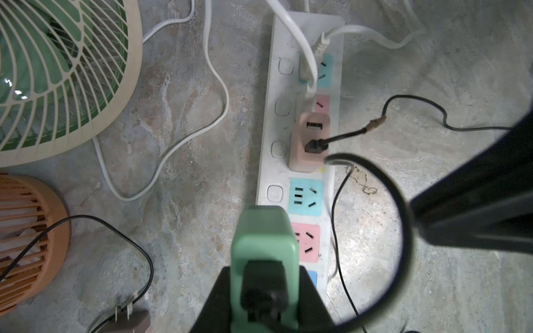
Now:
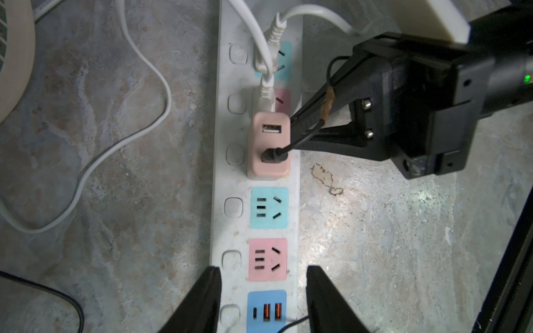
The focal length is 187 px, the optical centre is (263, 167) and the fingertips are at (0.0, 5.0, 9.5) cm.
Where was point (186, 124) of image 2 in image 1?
[238, 124]
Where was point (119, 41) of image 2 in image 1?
[192, 59]
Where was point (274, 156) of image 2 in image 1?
[316, 146]
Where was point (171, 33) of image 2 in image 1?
[231, 51]
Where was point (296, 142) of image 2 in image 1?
[336, 137]
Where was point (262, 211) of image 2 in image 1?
[299, 199]
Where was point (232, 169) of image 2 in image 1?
[276, 161]
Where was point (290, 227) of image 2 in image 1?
[323, 216]
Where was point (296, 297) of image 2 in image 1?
[326, 281]
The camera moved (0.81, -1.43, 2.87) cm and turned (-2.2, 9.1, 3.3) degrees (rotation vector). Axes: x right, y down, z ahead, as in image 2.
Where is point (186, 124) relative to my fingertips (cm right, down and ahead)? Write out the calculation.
Same point in image 1: (238, 124)
Lens distortion: small
With the camera's turn undone = (238, 124) rotated by (2.2, -9.1, -3.3) degrees = (204, 117)
Shift in x = 204 − 186 = 18 px
Pixels from centre = 204 − 263 = -59 px
Depth = (focal length × move right − pixels from centre × move ahead) / shift = (187 × 0.81 − (-59) × 2.87) / 18 = (151.47 − (-169.33)) / 18 = 320.8 / 18 = 17.8 cm
Right of the camera ≈ -7.4 cm
Down from the camera ≈ -3.9 cm
From the fingertips = (right, down, depth) − fingertips = (-7.4, -3.9, 17.8) − (0.0, 5.0, 9.5) = (-7.4, -8.9, 8.3) cm
Between the fingers? no
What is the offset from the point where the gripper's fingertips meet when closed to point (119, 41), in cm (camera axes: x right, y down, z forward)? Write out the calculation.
Same point in image 1: (192, 59)
Lens distortion: small
With the camera's turn undone = (192, 59) rotated by (2.2, -9.1, -3.3) degrees = (146, 45)
Shift in x = 146 − 119 = 27 px
Pixels from centre = 146 − 263 = -117 px
Depth = (focal length × move right − pixels from centre × move ahead) / shift = (187 × 0.81 − (-117) × 2.87) / 27 = (151.47 − (-335.79)) / 27 = 487.26 / 27 = 18.0 cm
Right of the camera ≈ -14.0 cm
Down from the camera ≈ -11.4 cm
From the fingertips = (right, down, depth) − fingertips = (-14.0, -11.4, 18.0) − (0.0, 5.0, 9.5) = (-14.0, -16.4, 8.5) cm
Between the fingers? no
